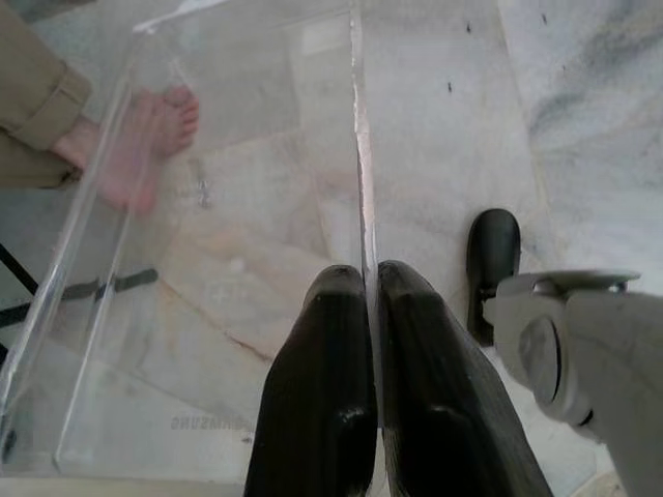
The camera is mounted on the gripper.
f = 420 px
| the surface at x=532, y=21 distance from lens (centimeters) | 63.3 |
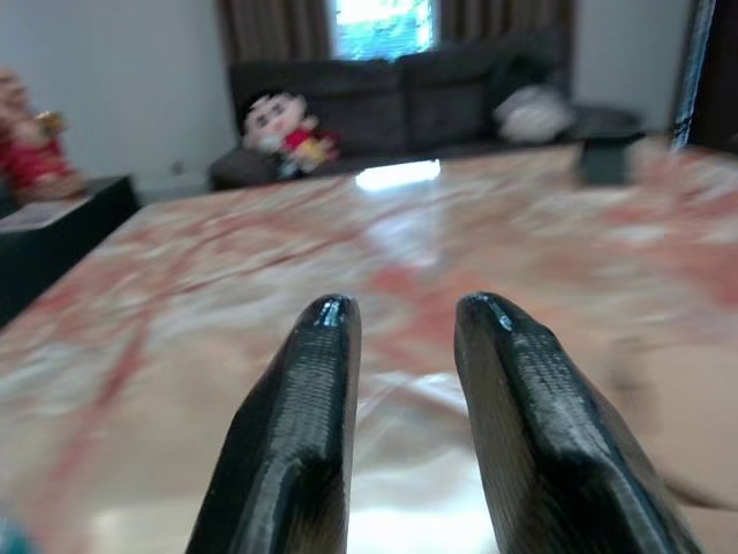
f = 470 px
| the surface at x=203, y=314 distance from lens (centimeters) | 42.9 |
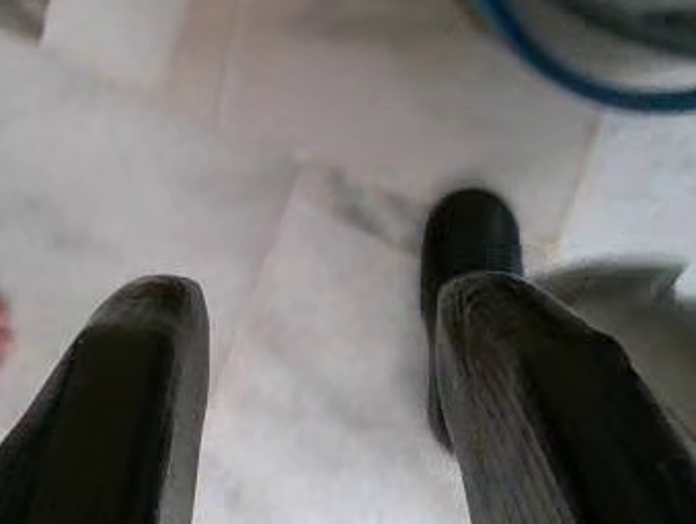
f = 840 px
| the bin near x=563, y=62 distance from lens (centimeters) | 43.0 |
